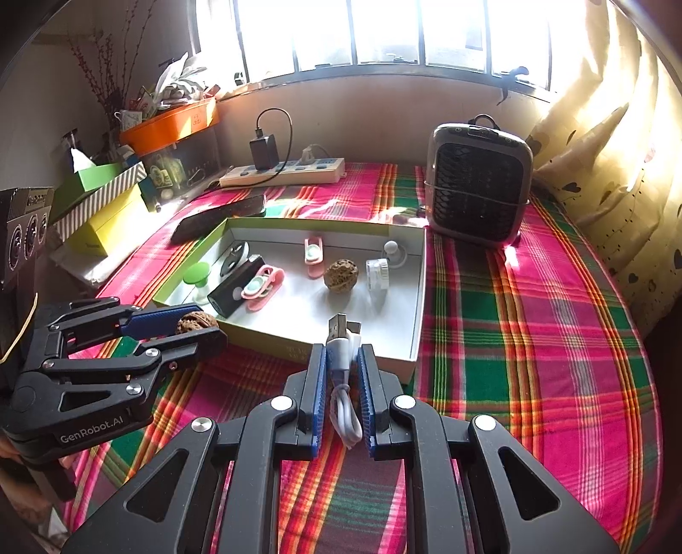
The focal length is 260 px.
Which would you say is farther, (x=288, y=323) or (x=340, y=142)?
(x=340, y=142)

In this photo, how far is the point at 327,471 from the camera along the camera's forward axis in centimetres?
13.4

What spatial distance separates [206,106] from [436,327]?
0.663m

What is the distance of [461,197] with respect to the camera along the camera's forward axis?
243mm

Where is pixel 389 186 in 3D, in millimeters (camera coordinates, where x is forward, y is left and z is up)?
(411, -83, 166)

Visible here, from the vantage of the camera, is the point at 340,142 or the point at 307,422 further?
the point at 340,142

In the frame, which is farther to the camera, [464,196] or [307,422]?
[464,196]

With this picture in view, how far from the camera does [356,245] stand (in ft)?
0.914

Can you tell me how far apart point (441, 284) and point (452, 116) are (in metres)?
0.399

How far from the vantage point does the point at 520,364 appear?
0.548 ft

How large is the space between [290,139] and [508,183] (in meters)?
0.493

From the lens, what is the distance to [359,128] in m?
0.494

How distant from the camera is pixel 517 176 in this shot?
0.198m

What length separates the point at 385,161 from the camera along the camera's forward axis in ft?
1.723

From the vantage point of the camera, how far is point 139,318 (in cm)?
12.7

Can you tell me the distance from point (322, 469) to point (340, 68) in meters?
0.636

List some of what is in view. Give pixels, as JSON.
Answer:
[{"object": "white USB cable", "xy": [343, 384]}]

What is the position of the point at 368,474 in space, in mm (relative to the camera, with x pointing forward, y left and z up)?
(130, -18, -116)
